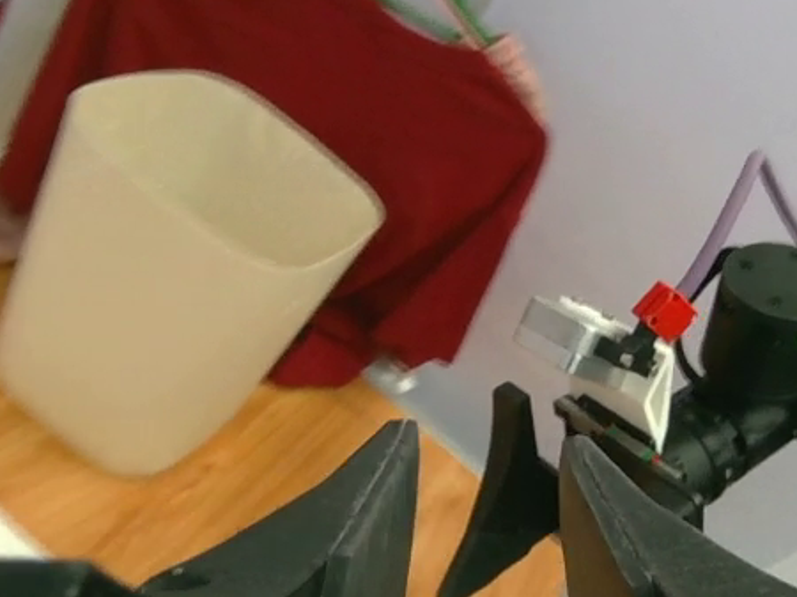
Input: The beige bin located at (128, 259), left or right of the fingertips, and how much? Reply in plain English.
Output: Roughly 24.8 centimetres to the left for the beige bin located at (128, 259).
